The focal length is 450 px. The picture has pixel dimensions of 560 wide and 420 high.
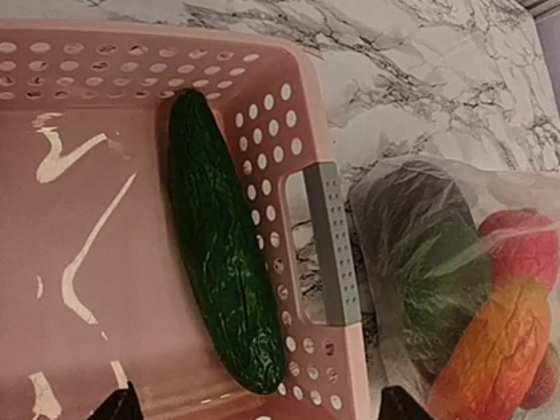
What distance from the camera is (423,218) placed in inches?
10.14

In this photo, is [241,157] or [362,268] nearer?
[241,157]

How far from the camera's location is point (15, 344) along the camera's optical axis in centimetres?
19.8

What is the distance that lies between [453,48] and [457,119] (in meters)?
0.09

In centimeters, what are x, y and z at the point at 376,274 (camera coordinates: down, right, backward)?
(4.4, 6.4, -29.6)

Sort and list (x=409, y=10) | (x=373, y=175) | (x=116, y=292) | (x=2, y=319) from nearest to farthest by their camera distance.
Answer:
(x=2, y=319) → (x=116, y=292) → (x=373, y=175) → (x=409, y=10)

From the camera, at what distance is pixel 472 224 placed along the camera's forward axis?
0.23m

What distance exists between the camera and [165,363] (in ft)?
0.79

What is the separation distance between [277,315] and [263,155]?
8.9 centimetres

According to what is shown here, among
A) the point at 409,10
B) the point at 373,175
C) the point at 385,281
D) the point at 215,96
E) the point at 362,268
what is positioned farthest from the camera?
the point at 409,10

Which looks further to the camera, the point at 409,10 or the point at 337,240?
the point at 409,10

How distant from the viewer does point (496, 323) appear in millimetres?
211

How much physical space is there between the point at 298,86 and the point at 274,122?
1.06 inches

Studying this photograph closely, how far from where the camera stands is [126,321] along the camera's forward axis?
9.10 inches

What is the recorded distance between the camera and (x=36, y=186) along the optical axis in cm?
21.5

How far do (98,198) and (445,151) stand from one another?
31.7cm

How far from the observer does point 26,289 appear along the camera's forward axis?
20.4 centimetres

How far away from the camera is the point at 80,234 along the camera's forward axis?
0.22 meters

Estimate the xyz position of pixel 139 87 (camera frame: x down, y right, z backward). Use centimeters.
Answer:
(-6.4, -7.4, -22.4)

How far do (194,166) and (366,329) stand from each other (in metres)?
0.18

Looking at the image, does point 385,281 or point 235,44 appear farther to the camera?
point 385,281

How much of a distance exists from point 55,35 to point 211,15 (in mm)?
156

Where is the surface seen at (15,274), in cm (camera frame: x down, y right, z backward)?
(3.5, -13.5, -20.3)
